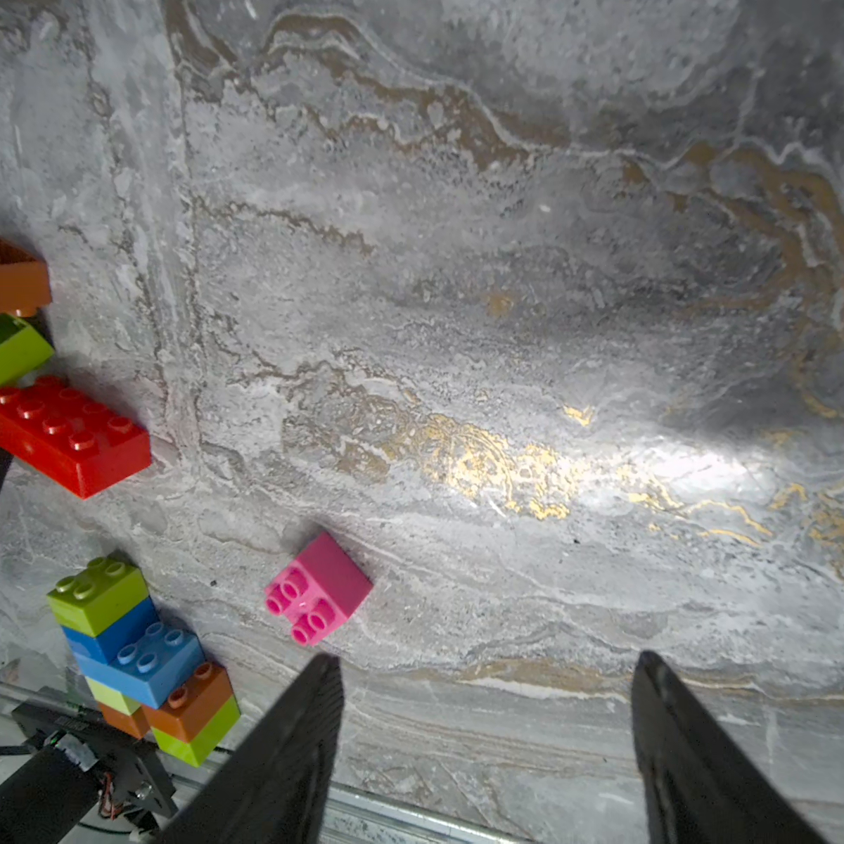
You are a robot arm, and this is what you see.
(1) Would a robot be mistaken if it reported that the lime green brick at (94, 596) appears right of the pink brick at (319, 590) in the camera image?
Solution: yes
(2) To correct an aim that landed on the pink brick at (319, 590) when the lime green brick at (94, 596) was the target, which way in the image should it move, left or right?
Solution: left
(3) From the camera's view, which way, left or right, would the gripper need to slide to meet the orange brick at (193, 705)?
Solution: left
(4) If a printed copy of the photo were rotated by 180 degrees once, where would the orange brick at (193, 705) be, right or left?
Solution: right
